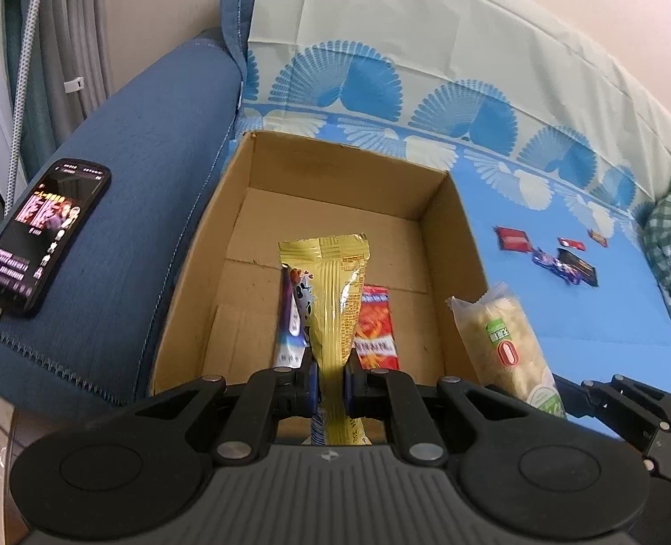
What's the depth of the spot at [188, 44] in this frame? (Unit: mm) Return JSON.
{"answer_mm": 497}

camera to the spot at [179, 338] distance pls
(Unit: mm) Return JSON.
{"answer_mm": 237}

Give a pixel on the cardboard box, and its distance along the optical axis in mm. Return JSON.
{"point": [453, 227], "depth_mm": 388}

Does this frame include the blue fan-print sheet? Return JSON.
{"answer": true}

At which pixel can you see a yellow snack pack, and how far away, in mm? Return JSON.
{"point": [339, 307], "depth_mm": 132}

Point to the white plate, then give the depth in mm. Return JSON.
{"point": null, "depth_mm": null}

